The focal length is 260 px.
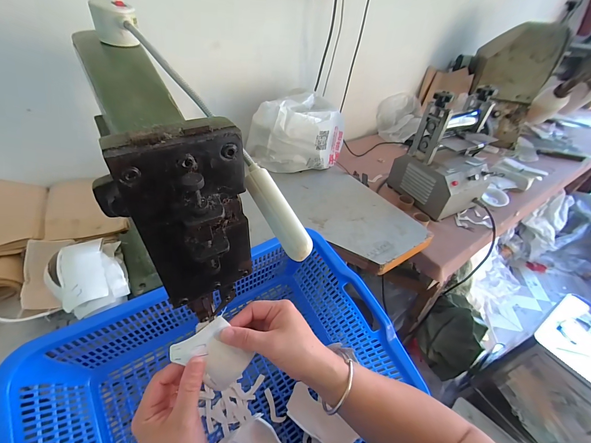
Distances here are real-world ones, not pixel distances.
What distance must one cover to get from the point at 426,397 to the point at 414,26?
1.271m

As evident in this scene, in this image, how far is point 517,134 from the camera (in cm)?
106.5

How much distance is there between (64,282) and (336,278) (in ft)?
1.477

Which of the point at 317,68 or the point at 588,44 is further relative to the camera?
the point at 588,44

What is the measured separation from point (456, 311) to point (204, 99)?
969 mm

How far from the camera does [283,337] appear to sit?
281 millimetres

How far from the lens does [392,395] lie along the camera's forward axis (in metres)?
0.293

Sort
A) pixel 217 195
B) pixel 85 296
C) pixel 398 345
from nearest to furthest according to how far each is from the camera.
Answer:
1. pixel 217 195
2. pixel 85 296
3. pixel 398 345

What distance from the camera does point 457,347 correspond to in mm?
881

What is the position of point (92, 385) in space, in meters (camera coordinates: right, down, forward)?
(-0.357, 0.288, 0.465)

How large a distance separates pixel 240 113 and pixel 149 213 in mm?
666

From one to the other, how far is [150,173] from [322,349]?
0.250 meters

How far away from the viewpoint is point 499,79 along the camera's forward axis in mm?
1003

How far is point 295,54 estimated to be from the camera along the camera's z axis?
2.462 ft

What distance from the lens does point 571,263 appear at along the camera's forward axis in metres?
1.523

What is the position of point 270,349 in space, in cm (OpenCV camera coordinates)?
(-2.7, 13.4, 27.7)

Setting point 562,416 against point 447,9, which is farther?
point 447,9

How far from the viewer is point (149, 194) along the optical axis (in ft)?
0.512

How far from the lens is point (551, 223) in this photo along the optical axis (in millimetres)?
1451

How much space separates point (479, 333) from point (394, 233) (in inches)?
21.78

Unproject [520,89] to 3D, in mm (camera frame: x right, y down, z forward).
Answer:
(855, -501, 1004)

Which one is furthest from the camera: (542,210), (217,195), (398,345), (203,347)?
(542,210)

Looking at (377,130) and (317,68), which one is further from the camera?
(377,130)
